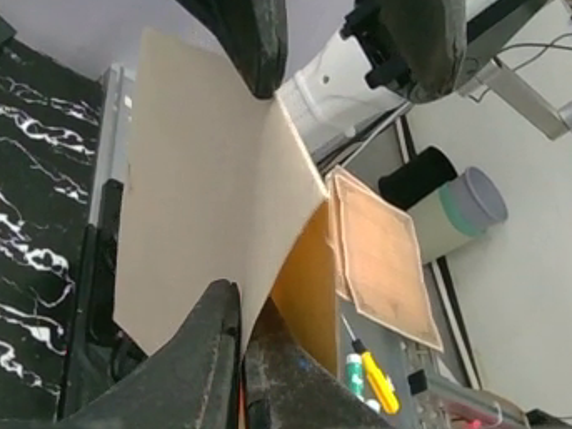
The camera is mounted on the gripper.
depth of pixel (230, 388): 106 mm
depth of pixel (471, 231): 2787 mm
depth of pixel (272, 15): 140 mm
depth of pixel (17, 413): 562 mm
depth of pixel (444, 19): 152 mm
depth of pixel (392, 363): 983 mm
